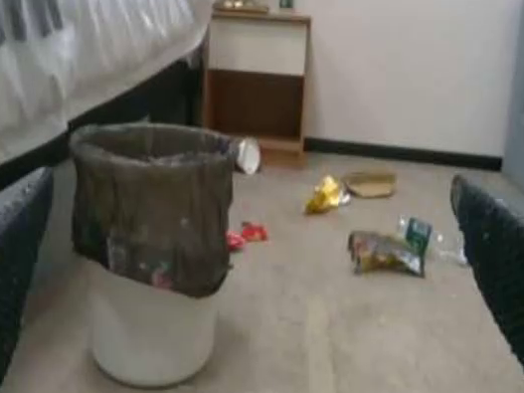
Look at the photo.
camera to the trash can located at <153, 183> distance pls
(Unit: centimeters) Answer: 60.3cm from the camera.
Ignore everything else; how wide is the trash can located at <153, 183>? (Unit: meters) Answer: Around 0.199m, I'd say.
